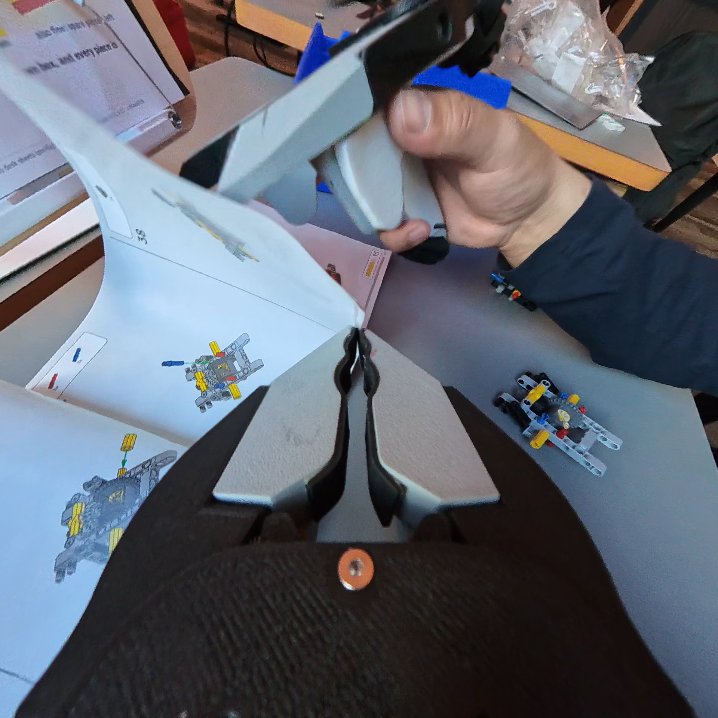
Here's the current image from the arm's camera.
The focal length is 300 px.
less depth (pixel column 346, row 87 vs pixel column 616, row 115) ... Pixel column 346, row 87.
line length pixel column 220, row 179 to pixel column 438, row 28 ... 95 mm.
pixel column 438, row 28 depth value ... 107 mm.
